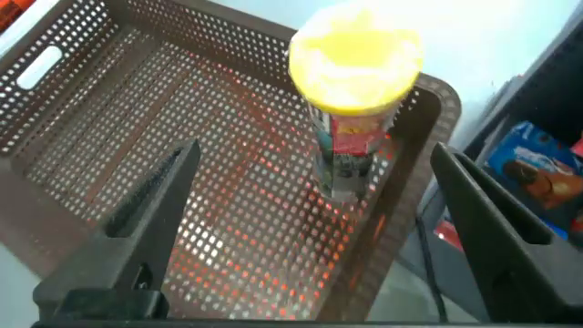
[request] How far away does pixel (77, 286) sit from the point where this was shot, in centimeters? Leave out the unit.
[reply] 6.5
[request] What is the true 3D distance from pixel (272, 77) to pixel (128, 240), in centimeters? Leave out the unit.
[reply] 33.1
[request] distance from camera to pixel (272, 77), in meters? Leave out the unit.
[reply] 0.379
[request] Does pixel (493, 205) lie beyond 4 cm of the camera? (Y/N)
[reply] Y
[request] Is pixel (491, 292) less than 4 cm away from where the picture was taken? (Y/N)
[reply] N
